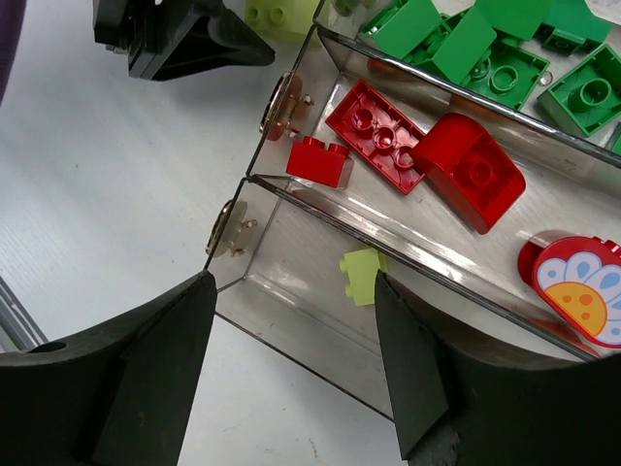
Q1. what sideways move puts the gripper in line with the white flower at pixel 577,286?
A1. right 13.9 centimeters

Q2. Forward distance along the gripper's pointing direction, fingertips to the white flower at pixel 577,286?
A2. 1.9 centimeters

